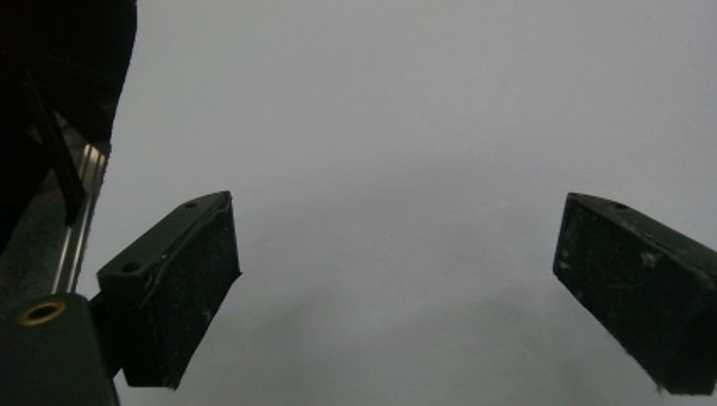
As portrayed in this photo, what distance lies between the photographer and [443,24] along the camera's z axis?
236 millimetres

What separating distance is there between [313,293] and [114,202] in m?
0.119

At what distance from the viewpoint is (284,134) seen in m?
0.200

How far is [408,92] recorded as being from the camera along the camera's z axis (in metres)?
0.206

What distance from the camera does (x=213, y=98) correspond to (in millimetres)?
224

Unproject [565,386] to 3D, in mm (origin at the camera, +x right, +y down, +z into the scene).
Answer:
(65, 57, 114)

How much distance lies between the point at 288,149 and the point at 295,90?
0.048 metres

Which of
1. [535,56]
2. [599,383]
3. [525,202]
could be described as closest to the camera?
[599,383]

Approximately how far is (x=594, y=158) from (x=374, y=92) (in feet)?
0.379

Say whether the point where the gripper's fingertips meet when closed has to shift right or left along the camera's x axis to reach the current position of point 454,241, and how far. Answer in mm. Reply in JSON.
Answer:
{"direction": "right", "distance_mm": 29}

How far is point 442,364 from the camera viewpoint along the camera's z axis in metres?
0.124

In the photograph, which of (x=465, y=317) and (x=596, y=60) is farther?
(x=596, y=60)

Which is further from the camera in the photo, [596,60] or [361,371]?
[596,60]

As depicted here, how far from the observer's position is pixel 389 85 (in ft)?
0.692

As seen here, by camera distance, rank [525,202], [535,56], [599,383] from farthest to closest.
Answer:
1. [535,56]
2. [525,202]
3. [599,383]

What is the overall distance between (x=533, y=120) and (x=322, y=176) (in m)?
0.108

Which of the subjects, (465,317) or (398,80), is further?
(398,80)

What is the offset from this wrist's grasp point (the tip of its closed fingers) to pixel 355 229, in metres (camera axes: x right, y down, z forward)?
(-0.011, 0.004, 0.046)

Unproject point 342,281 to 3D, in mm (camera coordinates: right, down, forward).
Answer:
(-7, 31, 147)

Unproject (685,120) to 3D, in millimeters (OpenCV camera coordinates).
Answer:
(148, -37, 165)

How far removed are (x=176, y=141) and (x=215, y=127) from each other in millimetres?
23

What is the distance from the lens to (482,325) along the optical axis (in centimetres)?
12.8

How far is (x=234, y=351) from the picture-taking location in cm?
13.7

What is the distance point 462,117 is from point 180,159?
0.151 metres

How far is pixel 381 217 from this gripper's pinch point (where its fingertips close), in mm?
48

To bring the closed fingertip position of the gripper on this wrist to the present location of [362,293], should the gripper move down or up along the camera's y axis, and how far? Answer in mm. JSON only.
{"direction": "down", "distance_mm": 27}

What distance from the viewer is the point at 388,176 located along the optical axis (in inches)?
6.84
